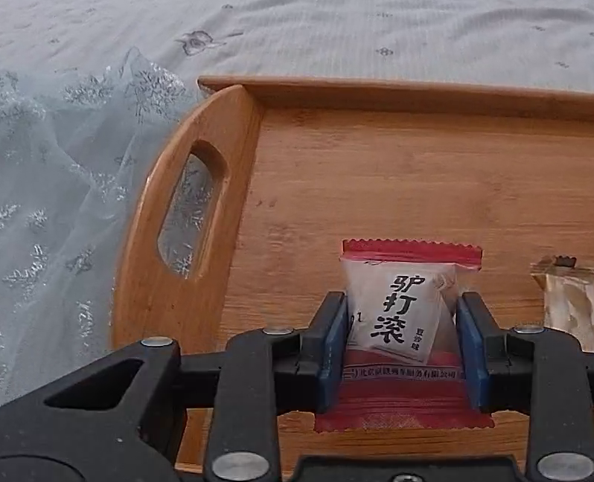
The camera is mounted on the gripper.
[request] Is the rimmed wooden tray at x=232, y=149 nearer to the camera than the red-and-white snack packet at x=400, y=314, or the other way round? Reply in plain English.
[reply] In this photo, of the red-and-white snack packet at x=400, y=314 and the rimmed wooden tray at x=232, y=149, the one closer to the camera is the red-and-white snack packet.
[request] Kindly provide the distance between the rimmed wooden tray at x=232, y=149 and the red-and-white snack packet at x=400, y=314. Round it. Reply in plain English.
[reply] The distance from the rimmed wooden tray at x=232, y=149 to the red-and-white snack packet at x=400, y=314 is 16 centimeters.
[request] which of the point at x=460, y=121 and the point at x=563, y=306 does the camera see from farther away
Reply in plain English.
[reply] Ranking the point at x=460, y=121 and the point at x=563, y=306 by depth, the farther comes out as the point at x=460, y=121.
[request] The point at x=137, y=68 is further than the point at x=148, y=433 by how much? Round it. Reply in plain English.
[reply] The point at x=137, y=68 is more remote from the camera than the point at x=148, y=433 by 20 centimeters.
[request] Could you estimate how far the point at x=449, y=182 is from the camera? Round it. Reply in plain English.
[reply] The estimated depth of the point at x=449, y=182 from the camera is 27 centimeters.
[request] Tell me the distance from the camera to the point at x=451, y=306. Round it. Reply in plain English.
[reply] The distance between the lens and the point at x=451, y=306 is 14 centimeters.
